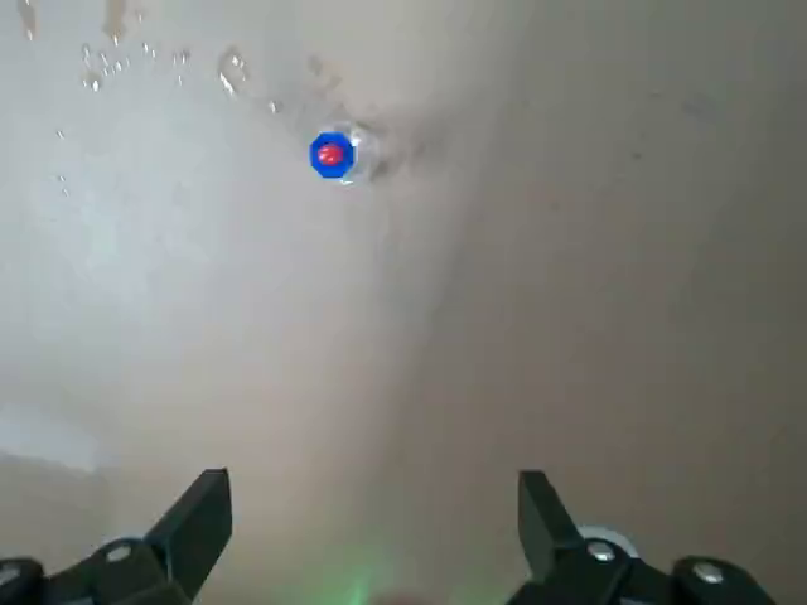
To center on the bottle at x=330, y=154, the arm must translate left.
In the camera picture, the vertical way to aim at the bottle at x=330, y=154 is up.
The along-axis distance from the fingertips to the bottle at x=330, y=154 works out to 0.230 metres.
